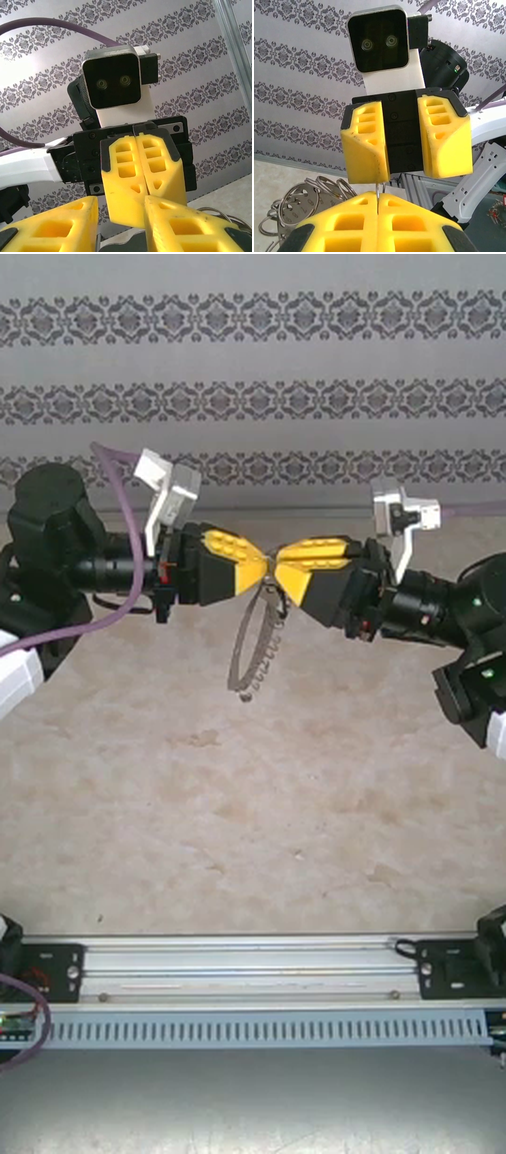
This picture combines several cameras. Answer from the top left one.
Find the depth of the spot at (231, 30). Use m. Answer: Looks like 0.711 m.
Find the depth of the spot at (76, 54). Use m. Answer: Looks like 0.691 m.
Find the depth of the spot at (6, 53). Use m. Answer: Looks like 0.666 m.
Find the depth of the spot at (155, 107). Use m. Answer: Looks like 0.751 m.
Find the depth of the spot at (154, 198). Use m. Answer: Looks like 0.085 m.
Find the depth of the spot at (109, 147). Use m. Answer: Looks like 0.146 m.
